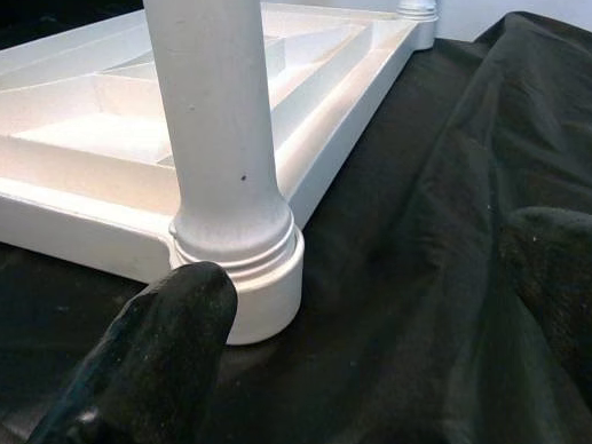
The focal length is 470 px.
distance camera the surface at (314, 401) about 16.9 cm
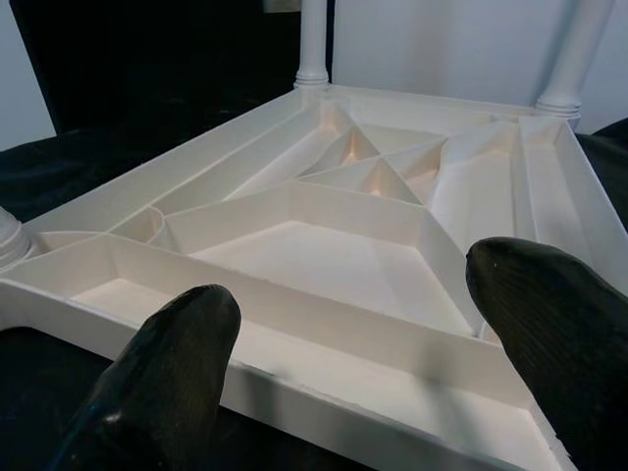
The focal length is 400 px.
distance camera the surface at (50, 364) about 17.8 cm
